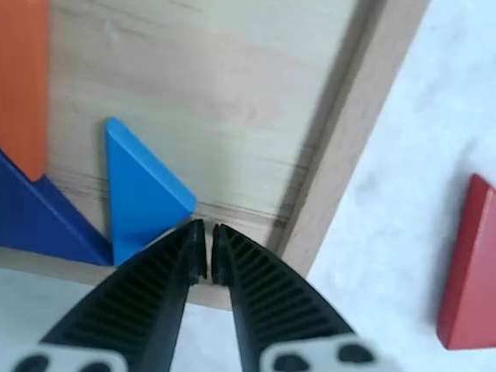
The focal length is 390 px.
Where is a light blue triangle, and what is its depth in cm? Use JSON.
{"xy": [141, 201], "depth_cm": 11.5}
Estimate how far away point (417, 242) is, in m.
0.127
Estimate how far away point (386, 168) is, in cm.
11.6
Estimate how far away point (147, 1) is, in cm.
9.6
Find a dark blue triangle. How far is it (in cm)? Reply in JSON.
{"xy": [0, 209], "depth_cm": 11.8}
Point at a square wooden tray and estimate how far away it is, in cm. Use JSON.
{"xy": [348, 122], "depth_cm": 10.4}
